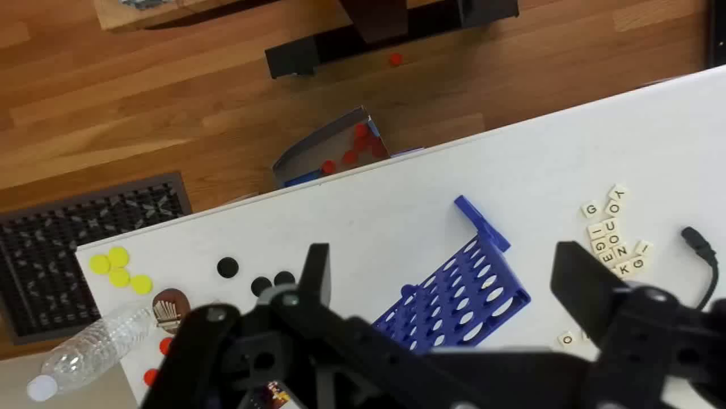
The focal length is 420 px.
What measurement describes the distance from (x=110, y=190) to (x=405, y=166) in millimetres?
1170

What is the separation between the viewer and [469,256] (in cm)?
50.6

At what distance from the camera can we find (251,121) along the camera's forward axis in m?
1.239

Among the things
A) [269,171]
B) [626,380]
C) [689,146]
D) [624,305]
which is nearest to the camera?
[626,380]

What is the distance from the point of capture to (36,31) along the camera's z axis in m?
1.260

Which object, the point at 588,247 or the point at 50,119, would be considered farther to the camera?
the point at 50,119

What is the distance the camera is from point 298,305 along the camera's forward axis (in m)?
0.113

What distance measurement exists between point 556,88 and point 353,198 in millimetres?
809

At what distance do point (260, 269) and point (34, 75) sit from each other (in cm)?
119.8

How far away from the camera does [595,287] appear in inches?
5.14

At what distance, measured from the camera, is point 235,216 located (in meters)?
0.618

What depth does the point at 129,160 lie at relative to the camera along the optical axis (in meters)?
1.316

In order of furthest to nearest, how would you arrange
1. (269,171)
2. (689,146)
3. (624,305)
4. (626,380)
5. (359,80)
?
(269,171) > (359,80) > (689,146) > (624,305) > (626,380)

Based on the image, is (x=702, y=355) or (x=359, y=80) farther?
(x=359, y=80)

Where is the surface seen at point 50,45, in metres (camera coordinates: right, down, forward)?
(-0.954, -0.490, 1.264)

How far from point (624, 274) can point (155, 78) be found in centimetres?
128.4

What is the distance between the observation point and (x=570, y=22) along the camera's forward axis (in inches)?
42.76

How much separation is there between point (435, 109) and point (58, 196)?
4.107 ft

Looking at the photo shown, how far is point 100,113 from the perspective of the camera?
129.2cm

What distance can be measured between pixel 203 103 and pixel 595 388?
52.24 inches

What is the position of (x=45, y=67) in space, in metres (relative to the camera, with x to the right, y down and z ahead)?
(-0.984, -0.429, 1.280)

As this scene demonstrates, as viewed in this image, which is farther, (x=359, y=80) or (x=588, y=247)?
(x=359, y=80)

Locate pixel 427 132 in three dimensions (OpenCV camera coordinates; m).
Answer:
(0.175, -0.213, 1.183)
